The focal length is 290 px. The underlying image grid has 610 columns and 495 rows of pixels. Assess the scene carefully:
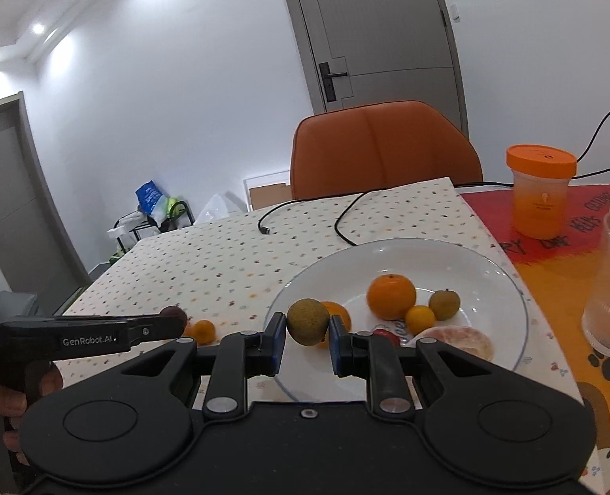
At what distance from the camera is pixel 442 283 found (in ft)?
0.842

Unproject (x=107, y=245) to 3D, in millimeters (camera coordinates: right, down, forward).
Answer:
(-1802, -23, 2265)

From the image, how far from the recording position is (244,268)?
0.399 meters

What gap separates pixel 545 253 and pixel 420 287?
7.16 inches

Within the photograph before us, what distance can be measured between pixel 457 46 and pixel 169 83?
1.752m

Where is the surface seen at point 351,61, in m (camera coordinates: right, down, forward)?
(0.251, -1.027, 1.384)

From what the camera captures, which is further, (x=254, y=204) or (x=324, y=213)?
(x=254, y=204)

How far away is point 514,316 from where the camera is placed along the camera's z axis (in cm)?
17.3

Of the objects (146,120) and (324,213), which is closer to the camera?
(324,213)

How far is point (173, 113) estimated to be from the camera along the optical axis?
1647mm

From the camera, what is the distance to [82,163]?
1.883 meters

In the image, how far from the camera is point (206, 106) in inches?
63.54

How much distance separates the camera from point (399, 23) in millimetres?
1220

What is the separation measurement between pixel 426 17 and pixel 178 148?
1748 millimetres

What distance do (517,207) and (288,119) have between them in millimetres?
1524

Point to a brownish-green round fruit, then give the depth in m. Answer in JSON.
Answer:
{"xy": [308, 321], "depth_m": 0.133}

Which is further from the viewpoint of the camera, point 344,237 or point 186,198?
point 186,198

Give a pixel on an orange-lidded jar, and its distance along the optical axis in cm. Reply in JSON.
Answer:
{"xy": [540, 190], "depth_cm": 26.5}

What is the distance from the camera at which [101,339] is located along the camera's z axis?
12.3 cm

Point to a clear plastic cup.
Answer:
(603,281)
